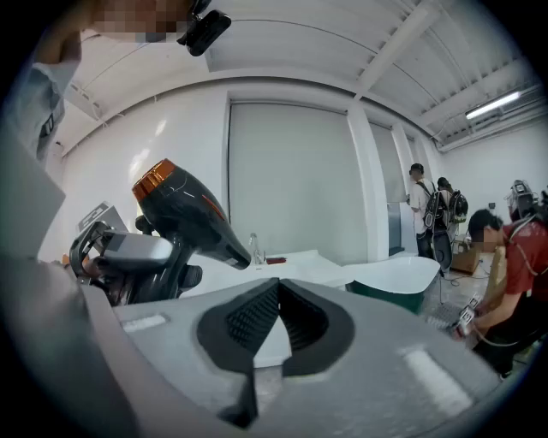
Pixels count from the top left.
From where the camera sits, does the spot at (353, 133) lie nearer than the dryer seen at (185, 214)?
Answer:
no
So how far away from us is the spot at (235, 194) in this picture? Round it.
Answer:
1.2 m
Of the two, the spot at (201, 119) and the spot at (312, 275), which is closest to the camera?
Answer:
the spot at (312, 275)
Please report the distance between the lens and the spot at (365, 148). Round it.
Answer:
1.3 m
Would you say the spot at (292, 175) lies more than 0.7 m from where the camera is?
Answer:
yes
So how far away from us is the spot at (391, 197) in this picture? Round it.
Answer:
1.6 m
